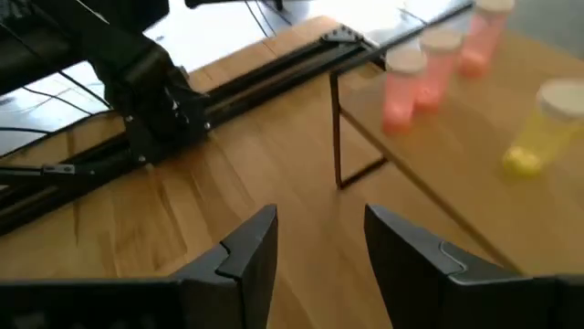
Suppose the reddish-pink bottle located at (441, 40) is slid to the left in the camera's view while the gripper stays still. Relative to the gripper, is the reddish-pink bottle located at (441, 40) moving away from it or toward it?
=> toward it
From the camera's view, to catch the reddish-pink bottle located at (441, 40) before it topples sideways into the white cap located at (560, 94), put the support on its right or left side?
=> right
If pixels are streamed from the bottom row upward, does the reddish-pink bottle located at (441, 40) arrive before the white cap located at (560, 94)?
=> no
Turn this picture through a full turn: is the pink bottle located at (485, 19) then on the left or right of it?
=> right
Would the right arm have the shorter reach to the white cap located at (560, 94), if arms stood at the photo's left and right edges?
=> yes
If the photo were rotated 90 degrees clockwise, which would be further left: the white cap located at (560, 94) or the pink bottle located at (485, 19)?
=> the white cap
